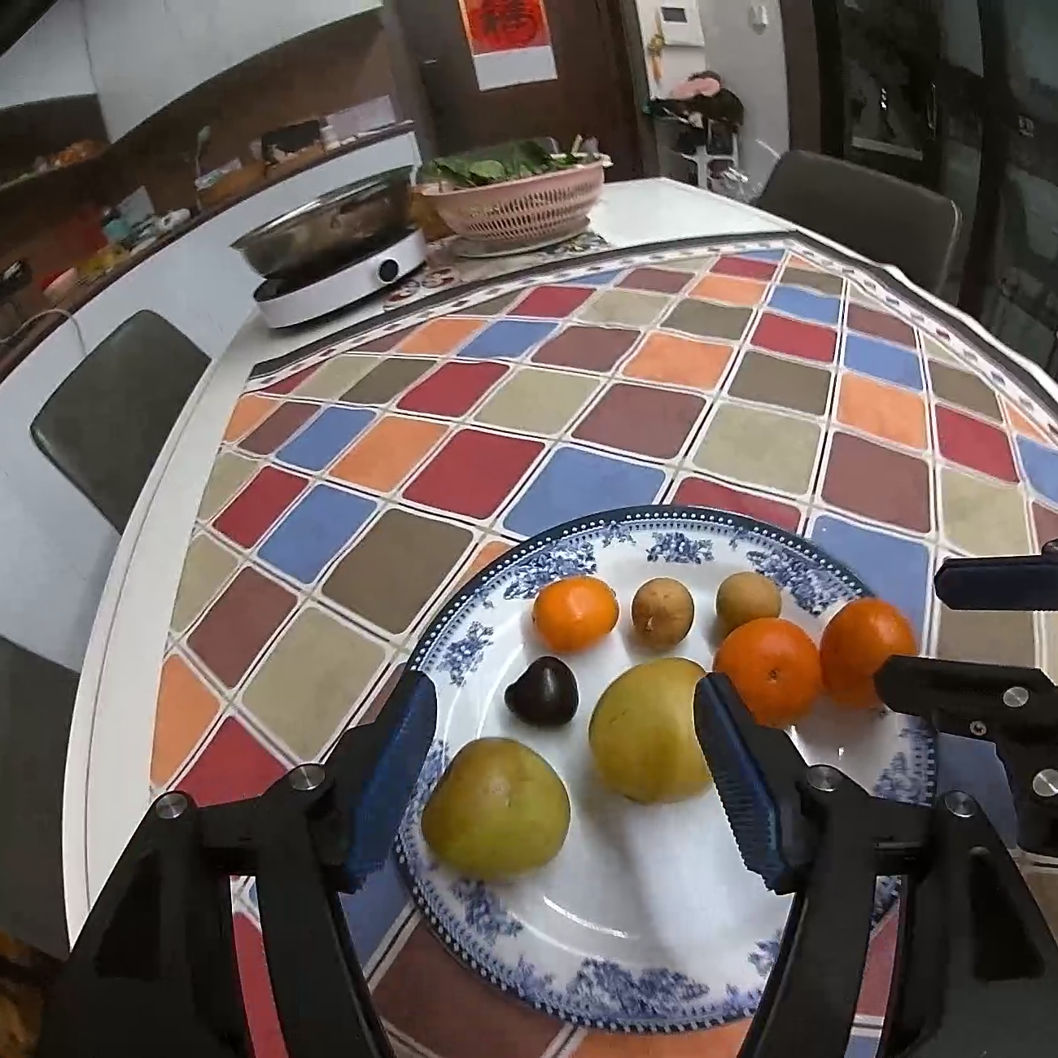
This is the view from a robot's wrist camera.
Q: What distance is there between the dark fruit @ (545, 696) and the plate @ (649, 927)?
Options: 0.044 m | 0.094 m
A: 0.094 m
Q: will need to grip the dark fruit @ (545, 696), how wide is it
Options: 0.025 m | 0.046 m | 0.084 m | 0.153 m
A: 0.025 m
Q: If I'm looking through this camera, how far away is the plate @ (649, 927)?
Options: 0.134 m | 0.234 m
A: 0.134 m
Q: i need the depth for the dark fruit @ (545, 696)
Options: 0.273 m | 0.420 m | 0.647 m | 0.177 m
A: 0.177 m
